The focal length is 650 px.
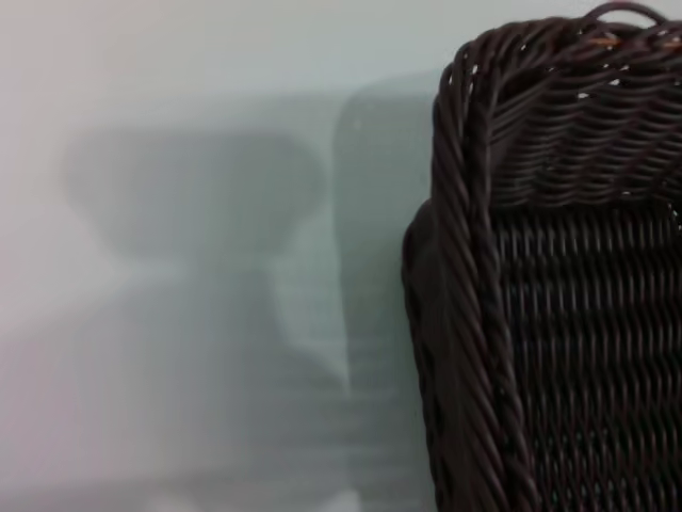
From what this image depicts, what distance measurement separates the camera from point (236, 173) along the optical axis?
0.31 meters

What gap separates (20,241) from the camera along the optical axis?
284mm

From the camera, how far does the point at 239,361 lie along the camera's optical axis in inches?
11.31

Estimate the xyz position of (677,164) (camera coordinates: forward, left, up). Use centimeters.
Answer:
(31.8, -16.6, 4.6)

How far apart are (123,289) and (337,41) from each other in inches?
6.59

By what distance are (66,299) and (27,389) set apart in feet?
0.13

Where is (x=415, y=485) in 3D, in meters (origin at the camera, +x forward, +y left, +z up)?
(0.290, -0.036, -0.101)

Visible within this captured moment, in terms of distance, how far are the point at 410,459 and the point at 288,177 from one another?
0.14 m

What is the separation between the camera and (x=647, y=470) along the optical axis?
11.87 inches

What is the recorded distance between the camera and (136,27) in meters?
0.32

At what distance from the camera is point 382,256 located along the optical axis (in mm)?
314

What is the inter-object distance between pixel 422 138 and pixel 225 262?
12.2 centimetres

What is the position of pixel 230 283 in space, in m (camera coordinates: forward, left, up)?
(0.296, 0.047, -0.011)

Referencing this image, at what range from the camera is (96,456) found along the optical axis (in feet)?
0.88

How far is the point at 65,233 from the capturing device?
0.29m

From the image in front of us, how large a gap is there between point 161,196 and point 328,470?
14.4 cm

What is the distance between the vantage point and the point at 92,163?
0.30 meters

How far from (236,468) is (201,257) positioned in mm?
94
